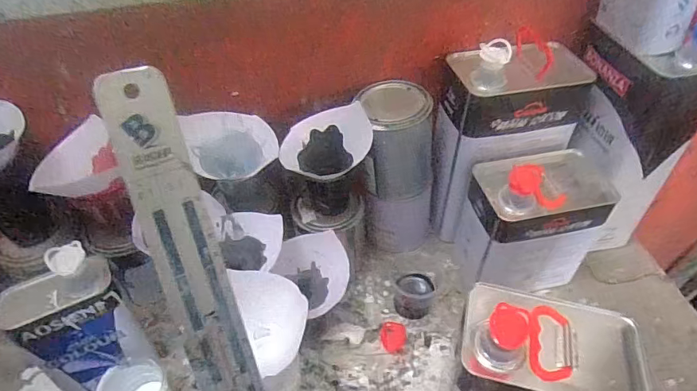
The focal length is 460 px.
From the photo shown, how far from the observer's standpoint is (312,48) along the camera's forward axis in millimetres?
599

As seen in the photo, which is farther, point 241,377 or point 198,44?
point 198,44

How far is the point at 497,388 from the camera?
43.9cm

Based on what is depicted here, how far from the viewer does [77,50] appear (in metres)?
0.53

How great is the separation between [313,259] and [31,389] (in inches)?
16.46

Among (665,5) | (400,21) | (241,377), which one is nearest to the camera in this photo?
(241,377)

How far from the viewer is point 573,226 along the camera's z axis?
592 millimetres

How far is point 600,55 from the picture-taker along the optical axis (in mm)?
619

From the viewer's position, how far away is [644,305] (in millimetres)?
673

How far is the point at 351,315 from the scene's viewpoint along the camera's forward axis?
677mm

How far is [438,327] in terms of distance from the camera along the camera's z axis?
2.167 feet

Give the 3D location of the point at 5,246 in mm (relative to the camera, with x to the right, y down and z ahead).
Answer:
(-456, 68, 608)

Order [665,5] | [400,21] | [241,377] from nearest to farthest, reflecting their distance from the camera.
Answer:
[241,377]
[665,5]
[400,21]

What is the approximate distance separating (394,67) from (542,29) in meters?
0.22

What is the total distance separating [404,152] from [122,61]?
14.74 inches

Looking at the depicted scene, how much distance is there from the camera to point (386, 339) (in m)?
0.64

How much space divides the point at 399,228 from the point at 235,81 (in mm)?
329

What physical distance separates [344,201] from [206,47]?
26.9cm

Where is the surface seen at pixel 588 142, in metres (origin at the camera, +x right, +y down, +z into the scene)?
(0.342, -0.075, 0.653)

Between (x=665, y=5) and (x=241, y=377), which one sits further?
(x=665, y=5)

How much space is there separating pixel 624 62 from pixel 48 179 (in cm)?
72.2

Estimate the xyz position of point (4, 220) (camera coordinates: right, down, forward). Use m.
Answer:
(-0.445, 0.032, 0.592)
